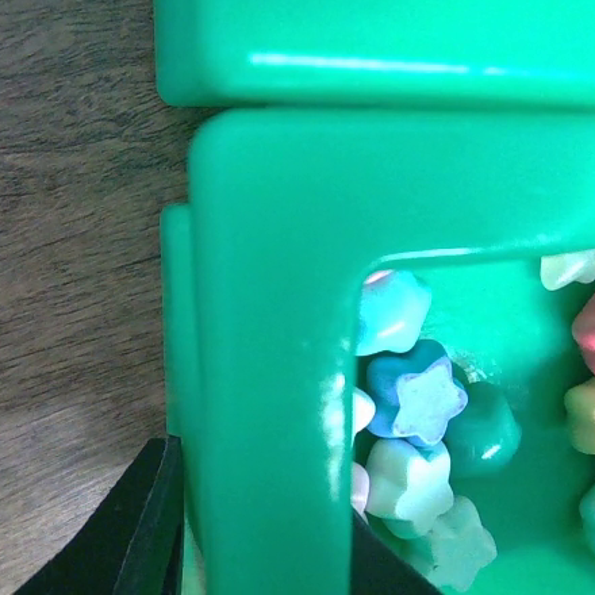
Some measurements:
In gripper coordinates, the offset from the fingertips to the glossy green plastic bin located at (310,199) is 1.0 centimeters to the right, 5.4 centimeters up and 1.4 centimeters back.
